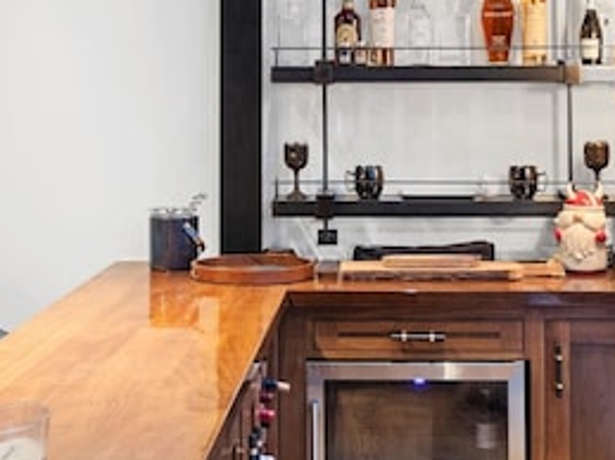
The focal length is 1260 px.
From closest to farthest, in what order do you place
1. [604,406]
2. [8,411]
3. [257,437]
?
[8,411] < [257,437] < [604,406]

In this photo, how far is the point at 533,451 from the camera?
356cm

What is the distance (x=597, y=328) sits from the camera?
11.6 feet

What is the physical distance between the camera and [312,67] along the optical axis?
4092mm

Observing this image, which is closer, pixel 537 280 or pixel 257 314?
pixel 257 314

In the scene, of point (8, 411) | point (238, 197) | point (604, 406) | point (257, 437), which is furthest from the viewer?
point (238, 197)

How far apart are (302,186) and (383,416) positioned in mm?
942

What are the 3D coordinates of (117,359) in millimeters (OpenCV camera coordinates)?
(-372, 253, 2484)

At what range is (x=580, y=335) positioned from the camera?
3.53 m

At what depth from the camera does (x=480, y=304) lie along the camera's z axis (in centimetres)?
353

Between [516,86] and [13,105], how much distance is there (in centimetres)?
172

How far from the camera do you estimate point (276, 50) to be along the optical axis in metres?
4.23

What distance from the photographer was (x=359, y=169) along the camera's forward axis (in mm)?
4039

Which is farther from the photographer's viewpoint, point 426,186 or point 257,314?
point 426,186

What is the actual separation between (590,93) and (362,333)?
4.02 ft

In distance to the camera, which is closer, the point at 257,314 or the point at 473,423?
the point at 257,314

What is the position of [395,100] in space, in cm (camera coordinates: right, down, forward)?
(30, -44, 421)

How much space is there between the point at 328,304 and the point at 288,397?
291 millimetres

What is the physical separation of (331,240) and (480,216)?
0.50 metres

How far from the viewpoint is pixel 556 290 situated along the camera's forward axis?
138 inches

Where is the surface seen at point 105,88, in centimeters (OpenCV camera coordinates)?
(-69, -49, 433)

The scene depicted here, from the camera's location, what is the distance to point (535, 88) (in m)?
4.17

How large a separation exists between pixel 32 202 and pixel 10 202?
75mm
